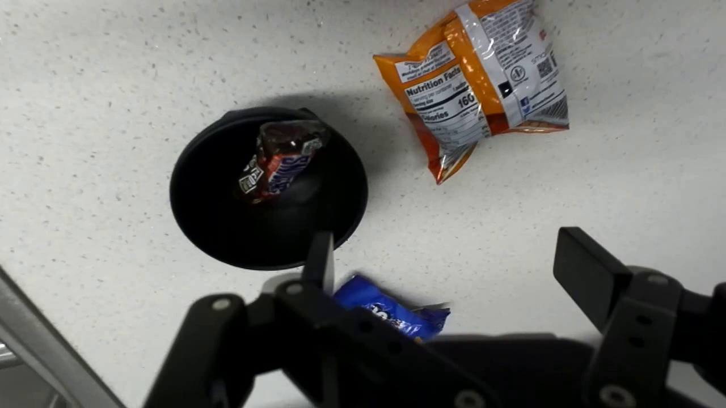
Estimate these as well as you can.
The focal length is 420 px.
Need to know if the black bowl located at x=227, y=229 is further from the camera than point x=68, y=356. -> No.
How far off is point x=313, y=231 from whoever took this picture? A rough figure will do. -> 11 in.
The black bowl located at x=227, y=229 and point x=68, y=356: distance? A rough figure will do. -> 10 in.
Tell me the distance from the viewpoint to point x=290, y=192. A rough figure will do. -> 12 in.
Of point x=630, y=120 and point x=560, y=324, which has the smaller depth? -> Point x=630, y=120.
